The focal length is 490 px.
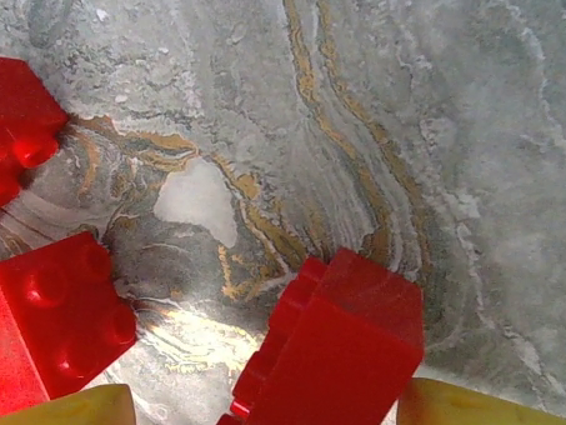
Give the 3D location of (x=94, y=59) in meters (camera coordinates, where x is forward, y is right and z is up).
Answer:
(0.112, -0.044, 0.036)

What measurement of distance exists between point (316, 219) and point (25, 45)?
0.269ft

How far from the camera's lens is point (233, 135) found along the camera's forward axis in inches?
4.22

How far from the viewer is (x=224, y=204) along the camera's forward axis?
11.1cm

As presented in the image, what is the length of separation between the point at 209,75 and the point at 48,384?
7.2 centimetres

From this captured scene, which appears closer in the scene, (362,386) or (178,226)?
(362,386)

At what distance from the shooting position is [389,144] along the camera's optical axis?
0.327 ft

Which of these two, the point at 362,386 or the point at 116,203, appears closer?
the point at 362,386

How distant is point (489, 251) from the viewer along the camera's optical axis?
0.099m

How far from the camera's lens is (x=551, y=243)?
0.096 metres

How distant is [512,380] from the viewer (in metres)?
0.102

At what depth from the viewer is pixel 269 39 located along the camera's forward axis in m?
0.101

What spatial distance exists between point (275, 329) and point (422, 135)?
47 millimetres

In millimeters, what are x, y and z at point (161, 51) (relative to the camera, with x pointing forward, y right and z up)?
(108, -27, 36)

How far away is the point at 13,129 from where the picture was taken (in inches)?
3.93

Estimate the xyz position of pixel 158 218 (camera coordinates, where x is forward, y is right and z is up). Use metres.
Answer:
(0.115, -0.030, -0.001)

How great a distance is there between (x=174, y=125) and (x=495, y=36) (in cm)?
6.8

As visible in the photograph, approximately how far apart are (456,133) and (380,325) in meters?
0.043

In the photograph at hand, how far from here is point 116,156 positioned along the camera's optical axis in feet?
0.378

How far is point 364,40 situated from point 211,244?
0.180 feet

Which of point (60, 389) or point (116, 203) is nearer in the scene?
point (60, 389)
